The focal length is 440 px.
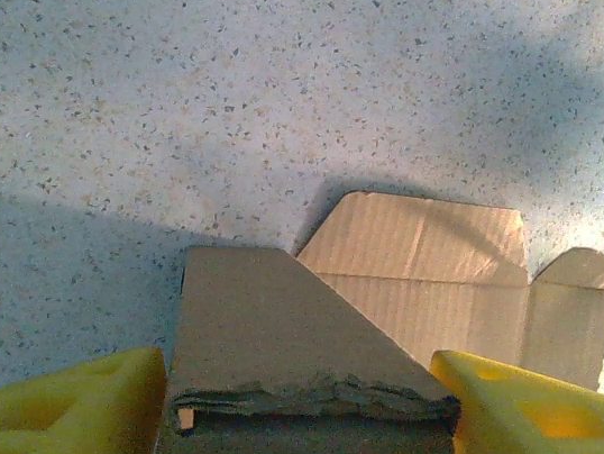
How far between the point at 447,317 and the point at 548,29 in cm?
18.3

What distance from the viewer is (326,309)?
0.395ft

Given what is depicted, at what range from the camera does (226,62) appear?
212 mm

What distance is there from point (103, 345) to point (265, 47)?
167 millimetres

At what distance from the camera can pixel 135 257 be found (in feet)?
0.692

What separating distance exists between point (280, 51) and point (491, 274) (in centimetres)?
18.0

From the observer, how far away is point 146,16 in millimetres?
199

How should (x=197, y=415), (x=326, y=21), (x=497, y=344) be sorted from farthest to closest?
(x=497, y=344), (x=326, y=21), (x=197, y=415)

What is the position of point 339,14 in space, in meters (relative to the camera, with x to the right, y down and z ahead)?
(0.020, -0.111, 0.225)

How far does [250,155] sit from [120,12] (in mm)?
89

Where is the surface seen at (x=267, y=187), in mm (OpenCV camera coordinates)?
(-18, -21, 225)

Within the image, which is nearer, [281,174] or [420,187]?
[281,174]

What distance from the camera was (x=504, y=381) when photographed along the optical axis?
76 millimetres

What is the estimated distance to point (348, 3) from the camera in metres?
0.225

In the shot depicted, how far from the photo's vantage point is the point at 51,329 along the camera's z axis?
8.03 inches

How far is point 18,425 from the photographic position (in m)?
0.069

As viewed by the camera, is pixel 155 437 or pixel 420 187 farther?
pixel 420 187
